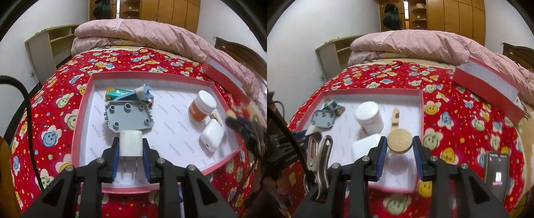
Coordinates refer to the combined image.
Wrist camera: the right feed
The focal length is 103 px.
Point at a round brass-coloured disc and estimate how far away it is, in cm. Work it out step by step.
Location: (399, 143)
Endpoints: (399, 128), (399, 154)
Size in pixels = 154 - 128 = 26 px
Real size: about 3.1 cm
Depth = focal length * real size / size in pixels = 103 * 3.1 / 26 = 12.3 cm
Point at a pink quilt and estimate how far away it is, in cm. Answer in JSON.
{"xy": [417, 43], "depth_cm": 53.7}
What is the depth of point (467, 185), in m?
0.044
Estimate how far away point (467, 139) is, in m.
0.151
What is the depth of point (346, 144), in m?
0.161
